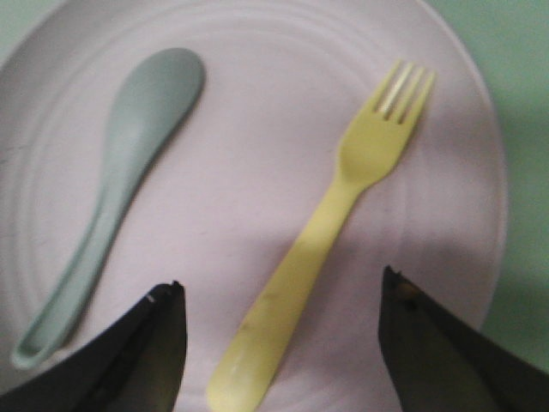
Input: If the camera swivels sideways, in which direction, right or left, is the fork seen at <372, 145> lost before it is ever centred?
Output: left
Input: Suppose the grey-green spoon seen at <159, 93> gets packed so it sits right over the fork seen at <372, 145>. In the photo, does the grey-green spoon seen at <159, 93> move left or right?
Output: right
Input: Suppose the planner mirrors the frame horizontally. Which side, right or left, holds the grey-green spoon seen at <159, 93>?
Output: right
